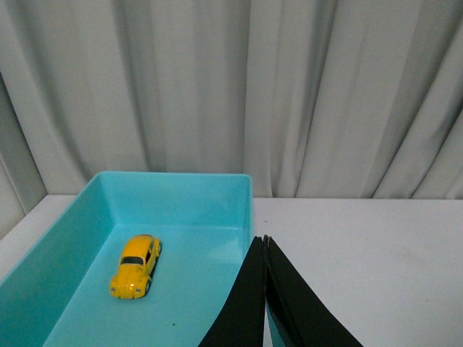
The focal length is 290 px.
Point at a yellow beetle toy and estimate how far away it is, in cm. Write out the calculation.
Location: (135, 265)
Edges: (125, 299), (145, 234)
Apparent size = √((145 − 125)² + (299 − 234)²) = 68 px
Physical size ≈ 8.9 cm
Distance from the camera = focal length × physical size ÷ apparent size = 290 × 8.9 ÷ 68 = 38.0 cm
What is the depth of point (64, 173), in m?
0.541
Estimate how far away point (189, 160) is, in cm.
51.3
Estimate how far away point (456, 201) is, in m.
0.558
